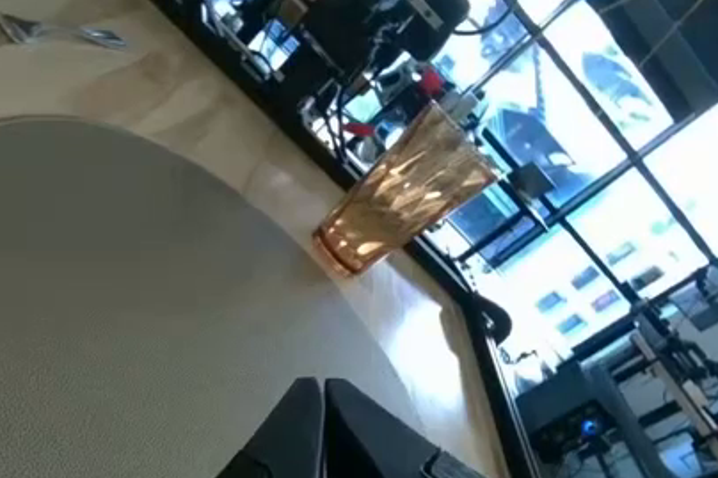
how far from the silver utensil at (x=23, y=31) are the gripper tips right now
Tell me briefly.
Looks like 40.5 centimetres.
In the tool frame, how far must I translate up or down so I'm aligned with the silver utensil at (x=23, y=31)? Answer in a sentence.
Shift 9.9 centimetres up.
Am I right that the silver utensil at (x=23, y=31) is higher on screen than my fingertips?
Yes.
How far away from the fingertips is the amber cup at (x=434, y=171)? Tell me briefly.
About 40.6 centimetres from the amber cup at (x=434, y=171).
